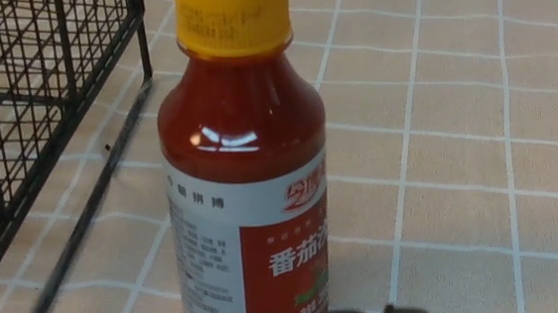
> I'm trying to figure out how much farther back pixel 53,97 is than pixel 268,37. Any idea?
21.9 cm.
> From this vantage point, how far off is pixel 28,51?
52.7 cm.
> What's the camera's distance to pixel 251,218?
27.9 cm.
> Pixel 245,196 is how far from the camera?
27.3 cm.
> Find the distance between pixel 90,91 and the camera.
40.4 cm.
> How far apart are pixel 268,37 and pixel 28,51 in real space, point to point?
30.8 cm.
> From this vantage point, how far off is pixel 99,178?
42.2 cm.
